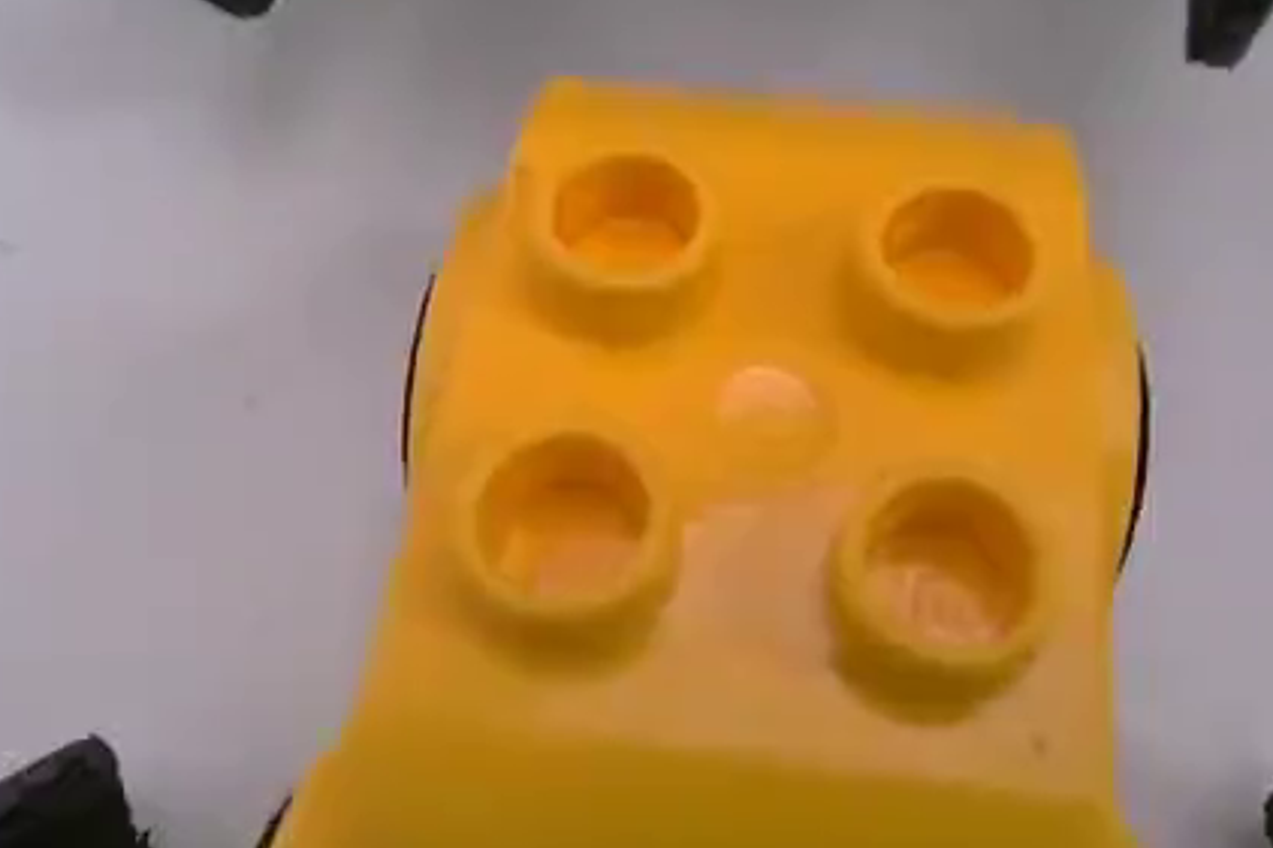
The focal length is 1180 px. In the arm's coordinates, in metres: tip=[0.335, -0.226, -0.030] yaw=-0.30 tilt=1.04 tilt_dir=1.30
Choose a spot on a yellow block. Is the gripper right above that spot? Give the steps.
Yellow block: pixel (716, 786)
Going straight down, the gripper lands at: (710, 804)
Error right in the image ≈ 0.002 m
Error up in the image ≈ -0.008 m
Image right, in the arm's axes = (cos(yaw), sin(yaw)) = (cos(-0.30), sin(-0.30)) = (0.955, -0.296)
Image up, in the arm's axes = (-sin(yaw), cos(yaw)) = (0.296, 0.955)
Move = error right × image right + error up × image up = 0.002 × (0.955, -0.296) + (-0.008) × (0.296, 0.955) = (0.000, -0.008) m
Target = tip + move = (0.335, -0.226) + (0.000, -0.008) = (0.335, -0.234) m
Distance to move = √(0.000² + (-0.008)²) = 0.008 m
Lined up (within 0.02 m)? 0.008 < 0.02, so yes
